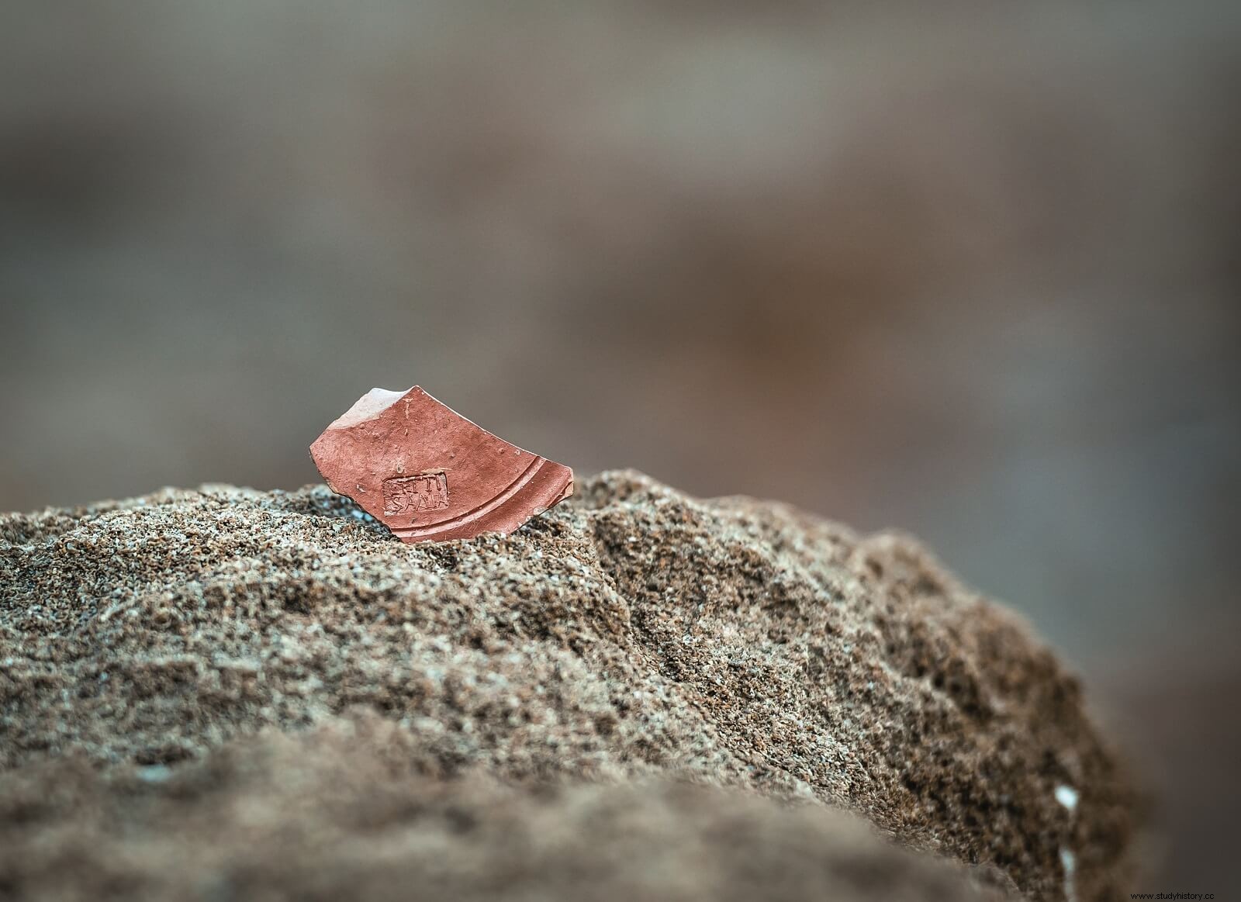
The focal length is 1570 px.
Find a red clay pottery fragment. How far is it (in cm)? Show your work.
Pixel: (434, 468)
Edge pixels: (316, 440), (561, 500)
Apparent span = sqrt((561 - 316)^2 + (500 - 440)^2) = 252 px
Physical span: about 5.2 cm
Distance from the camera = focal length * physical span / apparent span = 1570 * 5.2 / 252 = 32.4 cm
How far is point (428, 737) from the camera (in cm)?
26.2
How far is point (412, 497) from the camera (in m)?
0.32
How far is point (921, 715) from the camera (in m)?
0.32
